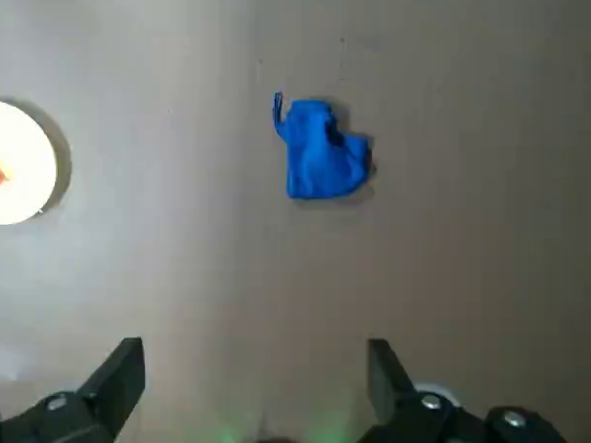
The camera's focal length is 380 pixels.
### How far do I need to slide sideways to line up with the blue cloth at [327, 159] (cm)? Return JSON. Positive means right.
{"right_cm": 7.6}

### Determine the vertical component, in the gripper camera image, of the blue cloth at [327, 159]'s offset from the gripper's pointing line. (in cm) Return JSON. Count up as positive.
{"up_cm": 8.1}

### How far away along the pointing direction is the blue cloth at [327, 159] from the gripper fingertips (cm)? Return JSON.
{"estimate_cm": 40.1}

